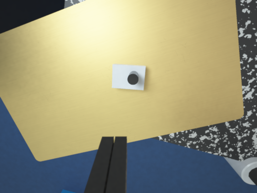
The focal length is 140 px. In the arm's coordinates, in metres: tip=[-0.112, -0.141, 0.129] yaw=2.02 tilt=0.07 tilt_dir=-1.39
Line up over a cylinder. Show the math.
Cylinder: at (133, 78)
Spot straight below the gripper: (131, 83)
Error right in the image ≈ 0.005 m
Error up in the image ≈ 0.011 m
Image right, in the arm's axes = (cos(yaw), sin(yaw)) = (cos(2.02), sin(2.02)) = (-0.434, 0.901)
Image up, in the arm's axes = (-sin(yaw), cos(yaw)) = (-0.901, -0.434)
Move = error right * image right + error up * image up = 0.005 * (-0.434, 0.901) + 0.011 * (-0.901, -0.434) = (-0.012, 0.000) m
Goal = tip + move = (-0.112, -0.141) + (-0.012, 0.000) = (-0.124, -0.141) m
Distance to move = sqrt((-0.012)^2 + 0.000^2) = 0.012 m
Already lined up (within 0.02 m)? 0.012 < 0.02, so yes
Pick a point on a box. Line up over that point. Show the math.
Box: at (123, 74)
Spot straight below the gripper: (131, 83)
Error right in the image ≈ -0.022 m
Error up in the image ≈ 0.013 m
Image right, in the arm's axes = (cos(yaw), sin(yaw)) = (cos(2.02), sin(2.02)) = (-0.434, 0.901)
Image up, in the arm's axes = (-sin(yaw), cos(yaw)) = (-0.901, -0.434)
Move = error right * image right + error up * image up = -0.022 * (-0.434, 0.901) + 0.013 * (-0.901, -0.434) = (-0.002, -0.025) m
Goal = tip + move = (-0.112, -0.141) + (-0.002, -0.025) = (-0.114, -0.166) m
Distance to move = sqrt((-0.002)^2 + (-0.025)^2) = 0.025 m
Already lined up (within 0.02 m)? 0.025 >= 0.02, so no
